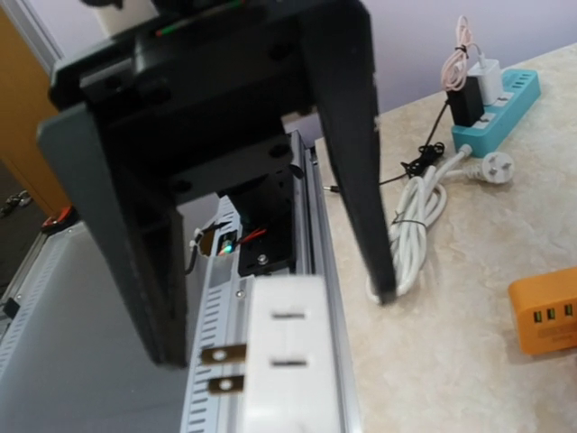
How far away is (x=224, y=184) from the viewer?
0.598ft

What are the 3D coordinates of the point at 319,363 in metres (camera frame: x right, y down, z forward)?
(0.007, 0.028, 0.084)

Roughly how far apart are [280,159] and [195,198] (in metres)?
0.039

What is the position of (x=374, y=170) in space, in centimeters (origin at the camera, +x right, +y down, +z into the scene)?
(2.3, -1.2, 11.4)

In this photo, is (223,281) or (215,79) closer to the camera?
(215,79)

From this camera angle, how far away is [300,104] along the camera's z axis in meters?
0.167

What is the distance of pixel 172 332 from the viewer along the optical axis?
0.402ft

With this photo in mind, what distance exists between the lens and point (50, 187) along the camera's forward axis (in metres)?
1.442

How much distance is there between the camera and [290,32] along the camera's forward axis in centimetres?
12.7

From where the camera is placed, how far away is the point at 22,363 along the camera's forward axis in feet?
1.900

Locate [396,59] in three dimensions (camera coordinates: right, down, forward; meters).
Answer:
(0.172, -0.241, 0.673)

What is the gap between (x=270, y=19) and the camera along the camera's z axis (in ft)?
0.405

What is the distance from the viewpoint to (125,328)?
54.4 cm

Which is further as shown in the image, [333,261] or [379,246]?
[333,261]

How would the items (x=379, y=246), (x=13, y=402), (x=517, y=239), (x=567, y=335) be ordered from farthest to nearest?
1. (x=13, y=402)
2. (x=517, y=239)
3. (x=567, y=335)
4. (x=379, y=246)

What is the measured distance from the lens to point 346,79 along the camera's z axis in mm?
117

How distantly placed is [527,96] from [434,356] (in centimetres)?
36.9

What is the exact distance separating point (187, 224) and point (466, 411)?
476mm

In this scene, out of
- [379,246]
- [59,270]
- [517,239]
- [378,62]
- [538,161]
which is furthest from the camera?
[59,270]

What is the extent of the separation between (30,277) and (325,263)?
59.0 cm

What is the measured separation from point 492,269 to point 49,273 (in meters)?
0.702

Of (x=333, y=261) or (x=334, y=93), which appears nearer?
(x=334, y=93)
